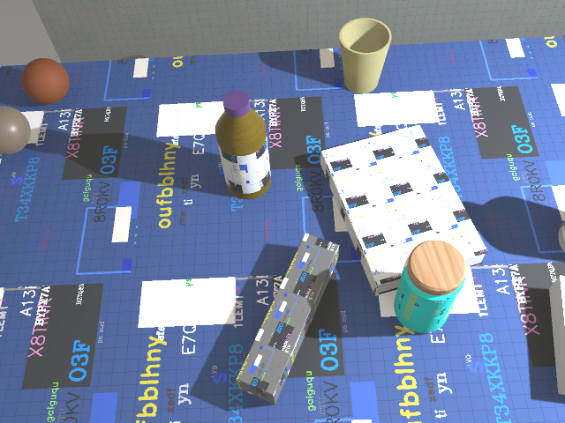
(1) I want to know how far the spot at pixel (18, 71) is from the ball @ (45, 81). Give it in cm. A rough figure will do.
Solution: 12 centimeters
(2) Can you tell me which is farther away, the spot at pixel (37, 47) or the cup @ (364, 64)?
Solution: the spot at pixel (37, 47)
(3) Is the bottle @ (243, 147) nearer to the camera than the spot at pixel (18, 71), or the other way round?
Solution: the bottle @ (243, 147)
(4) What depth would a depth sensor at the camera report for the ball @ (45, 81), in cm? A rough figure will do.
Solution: 88 centimeters
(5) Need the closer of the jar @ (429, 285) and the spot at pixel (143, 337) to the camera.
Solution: the jar @ (429, 285)
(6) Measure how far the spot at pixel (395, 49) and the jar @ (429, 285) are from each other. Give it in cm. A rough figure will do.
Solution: 47 centimeters
